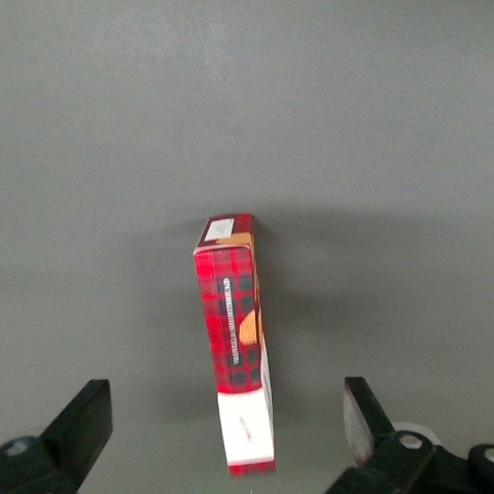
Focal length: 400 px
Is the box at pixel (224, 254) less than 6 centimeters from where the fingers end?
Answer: no
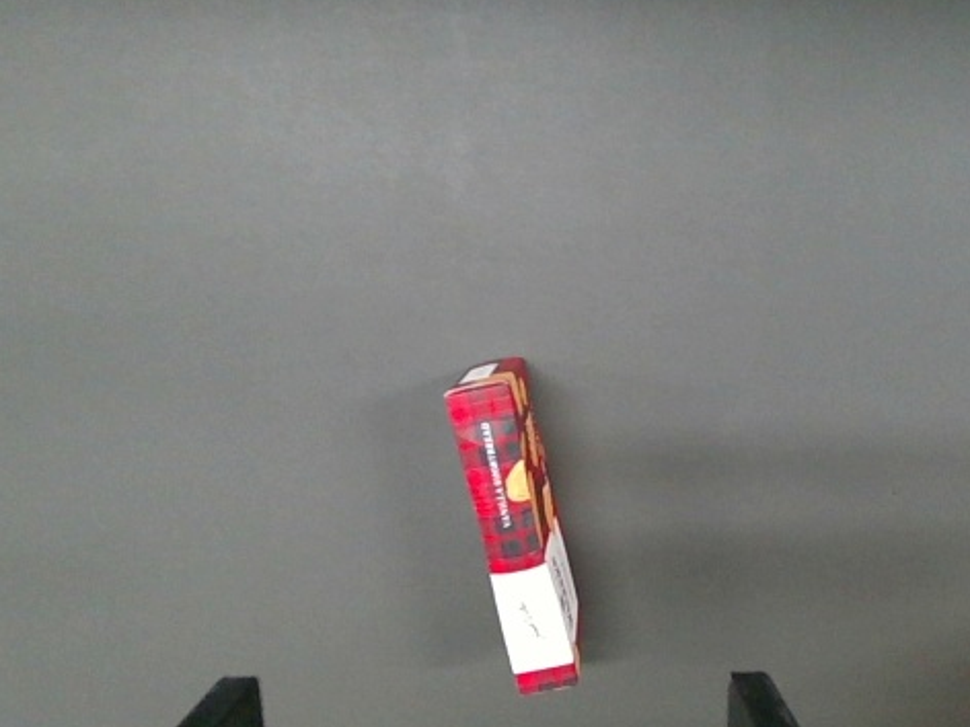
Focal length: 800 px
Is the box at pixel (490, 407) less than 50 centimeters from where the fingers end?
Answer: yes
